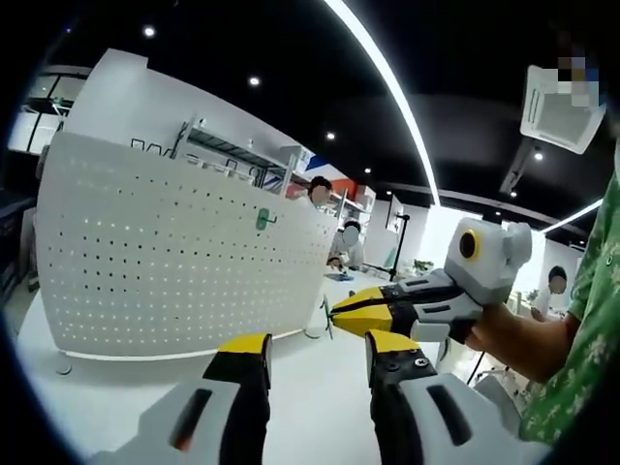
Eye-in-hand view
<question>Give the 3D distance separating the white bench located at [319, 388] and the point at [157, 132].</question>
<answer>My estimate is 9.3 ft.</answer>
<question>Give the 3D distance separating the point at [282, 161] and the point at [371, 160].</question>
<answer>My estimate is 7.1 ft.</answer>
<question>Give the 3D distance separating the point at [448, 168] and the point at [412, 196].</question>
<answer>My estimate is 6.7 ft.</answer>
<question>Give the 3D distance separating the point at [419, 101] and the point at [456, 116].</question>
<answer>My estimate is 1.8 ft.</answer>
